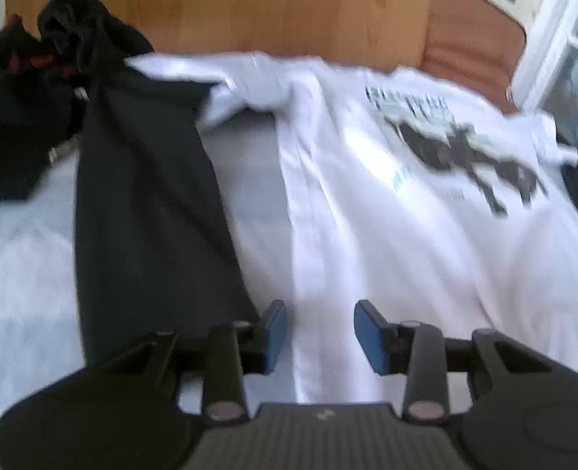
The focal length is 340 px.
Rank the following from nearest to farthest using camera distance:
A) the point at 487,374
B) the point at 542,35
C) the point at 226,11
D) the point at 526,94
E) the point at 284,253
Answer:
the point at 487,374 < the point at 284,253 < the point at 226,11 < the point at 542,35 < the point at 526,94

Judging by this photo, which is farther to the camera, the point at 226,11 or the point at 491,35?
the point at 491,35

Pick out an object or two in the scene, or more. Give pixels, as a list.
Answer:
- dark grey garment (147, 199)
- white T-shirt (408, 208)

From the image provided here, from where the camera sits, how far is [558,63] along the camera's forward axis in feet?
1.886

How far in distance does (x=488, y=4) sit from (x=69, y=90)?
0.767 meters

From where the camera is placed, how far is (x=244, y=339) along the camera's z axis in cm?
10.2

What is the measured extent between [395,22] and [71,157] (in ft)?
1.883

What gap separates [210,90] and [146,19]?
0.315 m

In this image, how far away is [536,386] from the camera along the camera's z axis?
55 mm

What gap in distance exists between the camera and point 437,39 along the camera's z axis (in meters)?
0.557

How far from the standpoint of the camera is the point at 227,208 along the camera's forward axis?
0.774 ft

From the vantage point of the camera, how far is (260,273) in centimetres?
20.1

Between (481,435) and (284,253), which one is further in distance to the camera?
(284,253)

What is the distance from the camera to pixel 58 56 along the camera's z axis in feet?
0.736

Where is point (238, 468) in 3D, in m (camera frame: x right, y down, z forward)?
(-0.009, 0.037, 0.045)

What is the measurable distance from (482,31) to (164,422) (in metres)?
0.823

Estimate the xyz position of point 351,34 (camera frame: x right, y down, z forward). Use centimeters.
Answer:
(10.4, -36.1, 53.1)

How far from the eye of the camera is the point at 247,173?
0.266m
